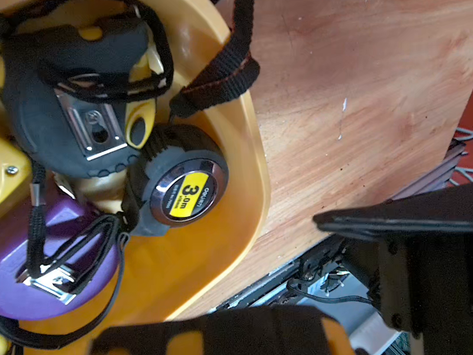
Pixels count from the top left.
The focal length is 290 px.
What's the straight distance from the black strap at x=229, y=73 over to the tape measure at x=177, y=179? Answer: 0.064 meters or so.
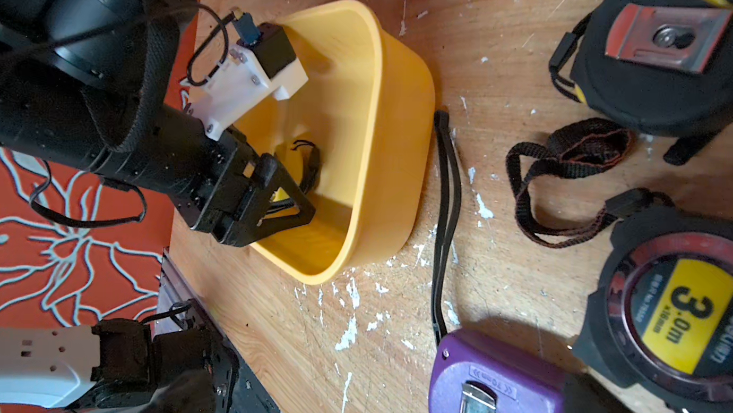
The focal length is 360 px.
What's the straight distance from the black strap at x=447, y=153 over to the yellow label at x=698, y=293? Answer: 0.140 meters or so.
